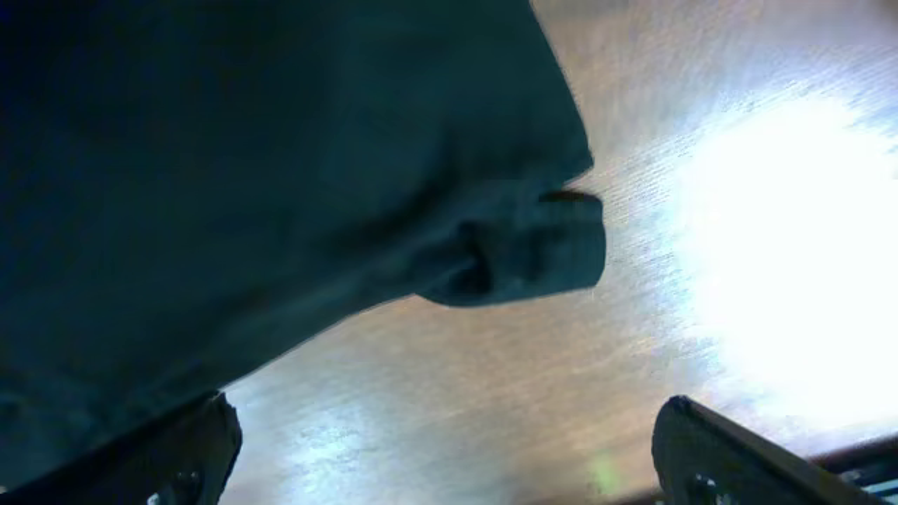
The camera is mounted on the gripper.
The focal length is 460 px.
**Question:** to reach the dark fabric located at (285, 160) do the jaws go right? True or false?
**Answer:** false

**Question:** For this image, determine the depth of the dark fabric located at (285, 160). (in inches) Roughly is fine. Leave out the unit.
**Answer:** 10

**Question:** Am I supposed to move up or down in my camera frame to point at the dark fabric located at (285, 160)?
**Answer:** up

